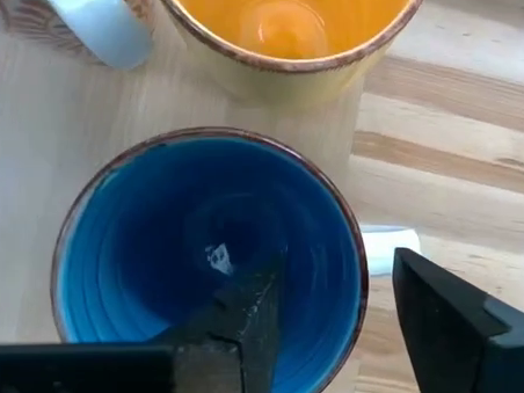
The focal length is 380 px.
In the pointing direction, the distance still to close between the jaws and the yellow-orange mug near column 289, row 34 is 14 cm.
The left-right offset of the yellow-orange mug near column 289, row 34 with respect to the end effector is 2 cm to the left.
